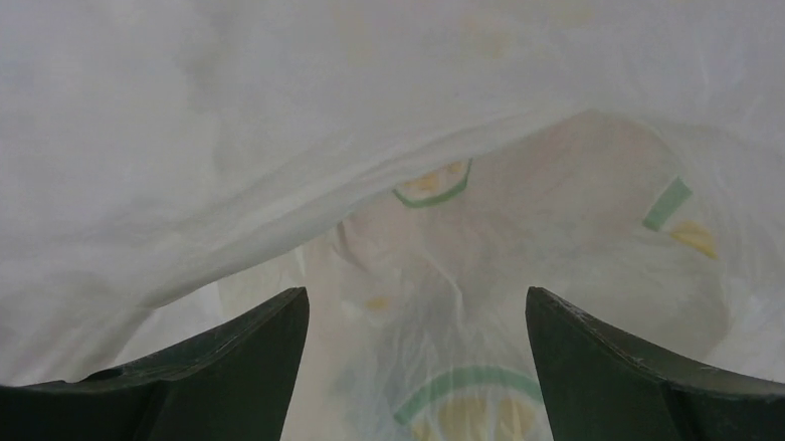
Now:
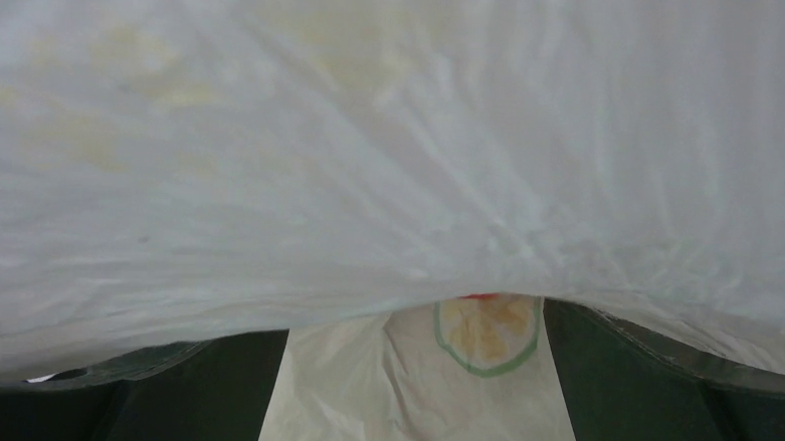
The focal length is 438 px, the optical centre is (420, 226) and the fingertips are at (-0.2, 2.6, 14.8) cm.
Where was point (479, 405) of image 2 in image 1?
[408, 230]
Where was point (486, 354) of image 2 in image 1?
[420, 187]
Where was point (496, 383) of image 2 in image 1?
[423, 212]
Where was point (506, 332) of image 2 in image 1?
[443, 171]
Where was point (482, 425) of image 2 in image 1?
[408, 247]
